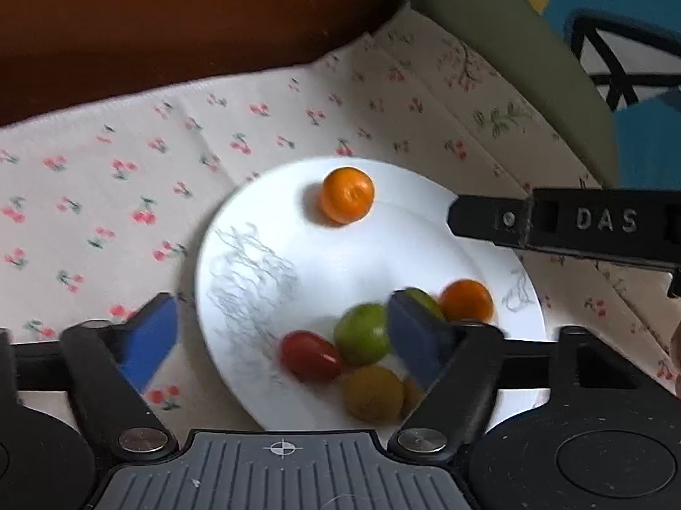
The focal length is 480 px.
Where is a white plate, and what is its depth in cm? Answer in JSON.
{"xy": [277, 270], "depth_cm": 25.6}
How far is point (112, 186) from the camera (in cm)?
27.3
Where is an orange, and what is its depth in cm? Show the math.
Pixel: (348, 190)
Endpoints: (341, 224), (352, 168)
Size in the image = sqrt((352 - 341)^2 + (224 - 168)^2) = 57 px
Real size ≈ 3.4 cm
Distance = focal length * real size / size in the image = 480 * 3.4 / 57 = 28.6 cm
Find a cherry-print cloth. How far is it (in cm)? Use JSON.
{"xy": [36, 228], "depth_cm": 24.0}
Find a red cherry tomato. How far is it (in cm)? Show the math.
Pixel: (309, 357)
Endpoints: (280, 356), (340, 356)
Size in the image = 340 - 280 = 60 px
Real size ≈ 2.8 cm
Distance = focal length * real size / size in the image = 480 * 2.8 / 60 = 22.4 cm
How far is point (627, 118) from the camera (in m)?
0.24
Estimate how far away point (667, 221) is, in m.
0.09
